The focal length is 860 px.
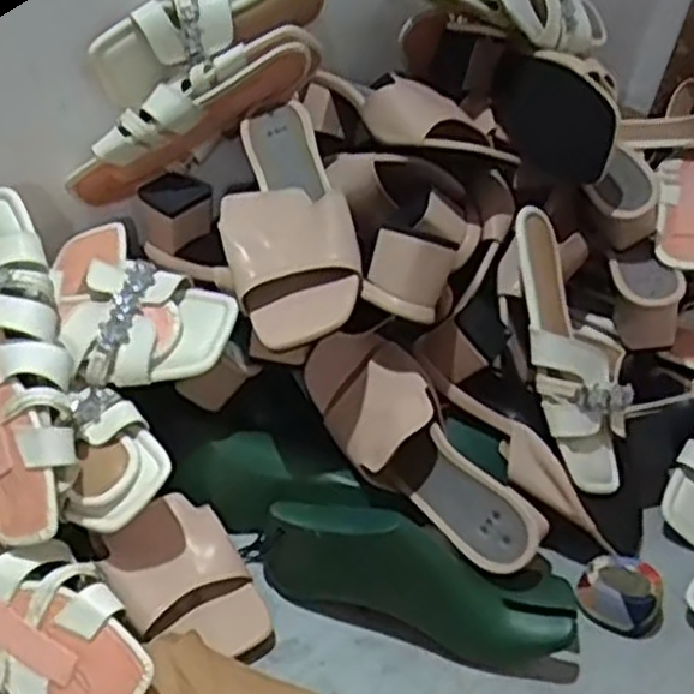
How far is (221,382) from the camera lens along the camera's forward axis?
2.335ft

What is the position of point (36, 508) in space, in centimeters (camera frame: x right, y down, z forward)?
(-20.2, 10.5, 56.1)

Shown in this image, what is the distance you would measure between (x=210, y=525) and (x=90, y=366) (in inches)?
5.78

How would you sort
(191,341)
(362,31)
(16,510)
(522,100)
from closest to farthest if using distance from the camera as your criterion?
(16,510) → (191,341) → (522,100) → (362,31)

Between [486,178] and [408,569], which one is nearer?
[408,569]

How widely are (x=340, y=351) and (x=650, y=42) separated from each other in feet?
2.514

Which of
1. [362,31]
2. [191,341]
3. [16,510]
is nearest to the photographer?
[16,510]

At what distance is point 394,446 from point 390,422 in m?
0.019

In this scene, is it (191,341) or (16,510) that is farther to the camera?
(191,341)

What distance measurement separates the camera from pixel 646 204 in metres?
0.708

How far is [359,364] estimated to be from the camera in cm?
67.0

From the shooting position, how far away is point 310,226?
632mm

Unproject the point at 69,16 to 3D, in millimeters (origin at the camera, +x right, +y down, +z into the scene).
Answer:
(-208, -248, 653)

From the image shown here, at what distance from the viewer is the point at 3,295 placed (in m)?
0.589

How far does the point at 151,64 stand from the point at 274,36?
100 mm

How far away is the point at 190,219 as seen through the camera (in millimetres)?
715

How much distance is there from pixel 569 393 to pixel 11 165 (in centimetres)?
47.7

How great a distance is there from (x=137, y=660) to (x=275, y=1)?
52.9 cm

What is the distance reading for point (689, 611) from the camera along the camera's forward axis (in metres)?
0.642

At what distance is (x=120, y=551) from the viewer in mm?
632

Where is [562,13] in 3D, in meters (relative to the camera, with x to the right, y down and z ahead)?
(0.183, -0.283, 0.729)

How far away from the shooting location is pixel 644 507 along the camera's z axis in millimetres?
720

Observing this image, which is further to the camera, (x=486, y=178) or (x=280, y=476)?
(x=486, y=178)
